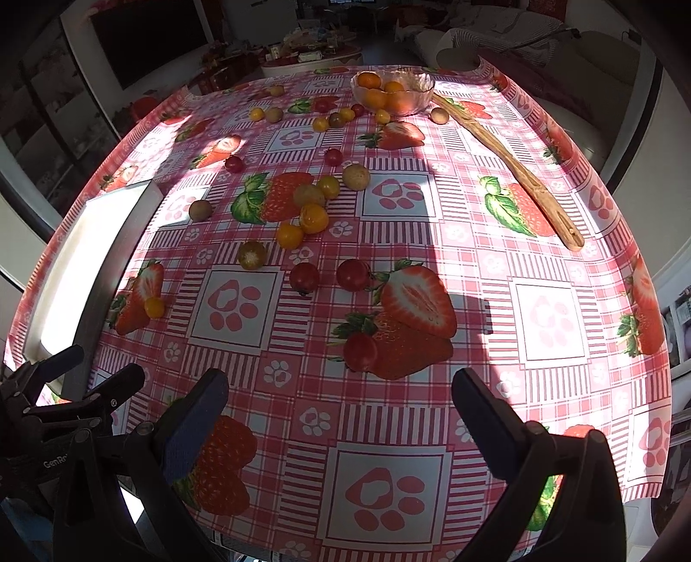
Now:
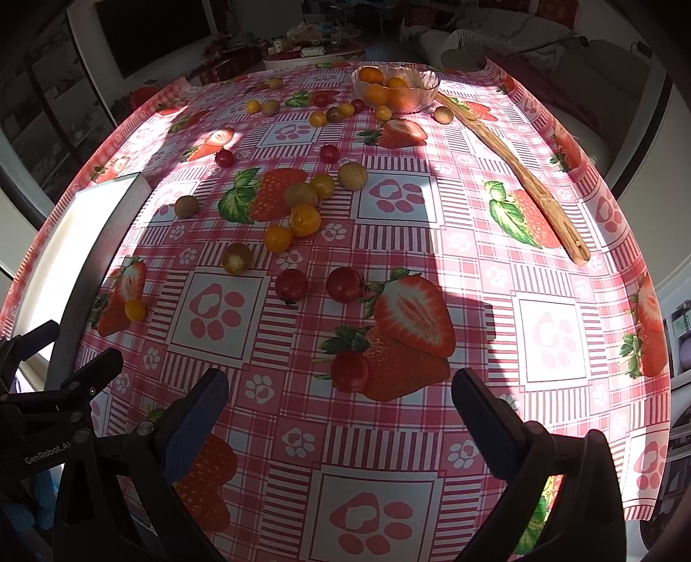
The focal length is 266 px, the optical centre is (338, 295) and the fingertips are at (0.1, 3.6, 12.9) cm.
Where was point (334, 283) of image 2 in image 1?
[343, 274]
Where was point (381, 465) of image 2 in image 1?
[393, 440]
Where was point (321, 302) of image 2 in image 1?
[332, 292]
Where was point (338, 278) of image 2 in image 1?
[346, 269]
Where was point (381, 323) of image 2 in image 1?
[388, 308]
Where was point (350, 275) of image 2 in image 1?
[357, 266]
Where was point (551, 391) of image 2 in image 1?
[551, 368]
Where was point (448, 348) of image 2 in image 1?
[450, 329]
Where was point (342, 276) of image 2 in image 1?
[350, 267]
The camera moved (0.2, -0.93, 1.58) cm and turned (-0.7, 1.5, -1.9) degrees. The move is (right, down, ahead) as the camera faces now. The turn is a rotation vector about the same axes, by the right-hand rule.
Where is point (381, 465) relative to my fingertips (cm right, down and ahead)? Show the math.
In image 1: (393, 440)
Lens distortion: too large to triangulate
Depth ~ 12.5 cm
Right of the camera ~ 2.4 cm
Down from the camera ~ 9.5 cm
Offset = (right, down, depth) - fingertips = (2.4, 9.5, 12.5) - (0.1, 3.6, 12.9) = (2.3, 5.9, -0.4) cm
Between the fingers? no
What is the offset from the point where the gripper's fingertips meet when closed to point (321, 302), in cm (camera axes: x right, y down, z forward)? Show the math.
In image 1: (332, 292)
Lens distortion: small
Corrected for the turn = (332, 292) rotated by (0.7, -1.5, 1.9) degrees = (325, 288)
Disparity in y = 288 - 302 = -14 px
Pixels from centre = 288 - 295 = -7 px
Depth = (focal length * move down - pixels from centre * move ahead) / disparity = (266 * (-0.93) - (-7) * 1.58) / (-14) = (-247.38 - (-11.06)) / (-14) = -236.32 / (-14) = 16.9 cm
Right of the camera = (x - centre x) * depth / focal length = (321 - 338) * 16.9 / 266 = -1.1 cm
Down from the camera = (y - centre y) * depth / focal length = (302 - 295) * 16.9 / 266 = 0.4 cm
Offset = (right, down, depth) - fingertips = (-1.1, 0.4, 16.9) - (0.1, 3.6, 12.9) = (-1.2, -3.2, 4.0) cm
Between the fingers? no
